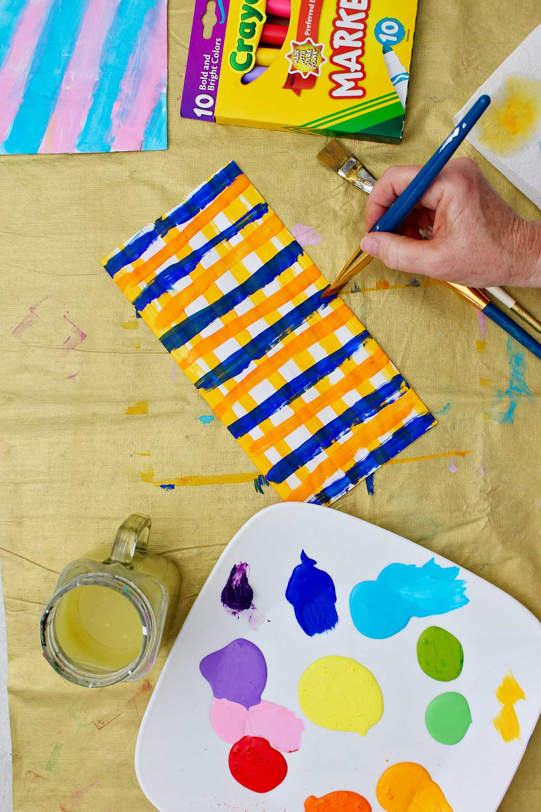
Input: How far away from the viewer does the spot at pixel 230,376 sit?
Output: The camera is 18.6 inches from the spot at pixel 230,376.
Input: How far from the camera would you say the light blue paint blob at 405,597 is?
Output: Roughly 17.9 inches.
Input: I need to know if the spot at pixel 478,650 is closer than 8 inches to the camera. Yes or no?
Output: No.
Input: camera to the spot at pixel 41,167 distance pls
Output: 18.8 inches.
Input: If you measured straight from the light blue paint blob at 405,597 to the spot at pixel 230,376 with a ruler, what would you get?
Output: About 7.8 inches apart.
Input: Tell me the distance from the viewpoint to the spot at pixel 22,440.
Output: It's about 18.8 inches away.
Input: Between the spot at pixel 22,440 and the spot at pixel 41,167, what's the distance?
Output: I'd say 7.8 inches.
